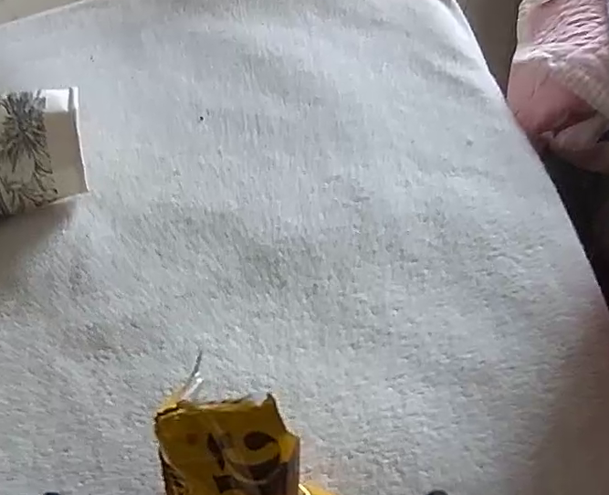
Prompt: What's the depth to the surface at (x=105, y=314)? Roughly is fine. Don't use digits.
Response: eighteen centimetres

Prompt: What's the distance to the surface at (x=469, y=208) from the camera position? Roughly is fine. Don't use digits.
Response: twenty-one centimetres

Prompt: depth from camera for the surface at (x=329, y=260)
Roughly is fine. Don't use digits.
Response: nineteen centimetres

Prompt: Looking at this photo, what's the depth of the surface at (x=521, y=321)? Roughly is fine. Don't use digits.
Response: eighteen centimetres

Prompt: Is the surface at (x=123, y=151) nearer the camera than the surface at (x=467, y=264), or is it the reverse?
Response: the surface at (x=467, y=264)

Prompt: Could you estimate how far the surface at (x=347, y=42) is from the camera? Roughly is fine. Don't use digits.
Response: twenty-eight centimetres

